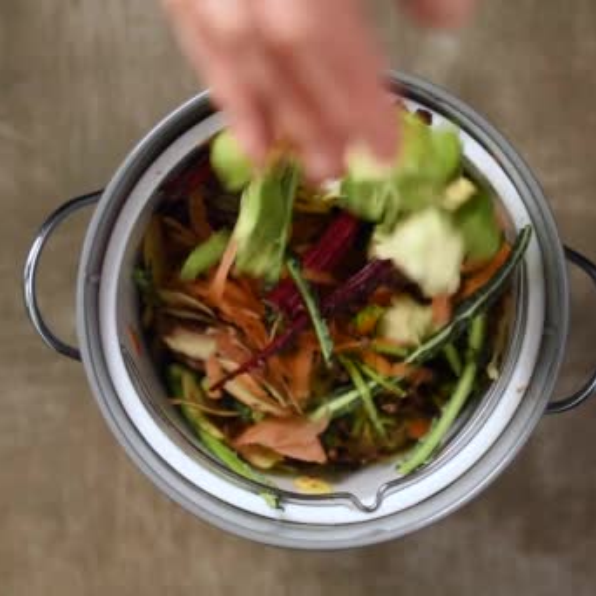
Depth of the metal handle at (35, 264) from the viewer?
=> 61.1 cm.
